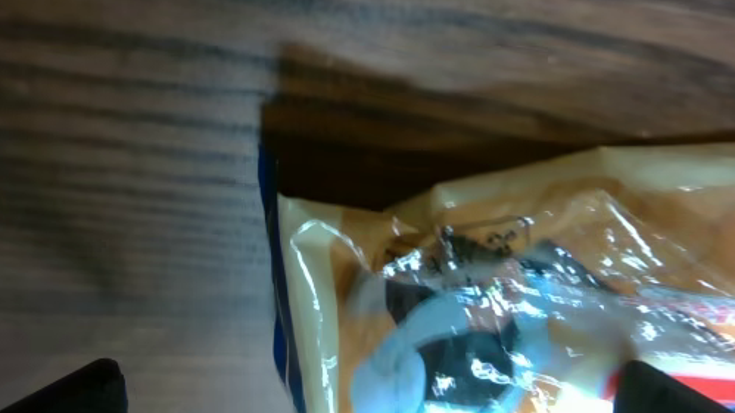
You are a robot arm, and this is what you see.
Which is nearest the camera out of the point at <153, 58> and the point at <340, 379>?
the point at <153, 58>

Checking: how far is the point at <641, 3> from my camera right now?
about 2.6 in

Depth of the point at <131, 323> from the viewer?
about 4.2 in

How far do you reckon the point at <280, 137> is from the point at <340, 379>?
about 1.8 in

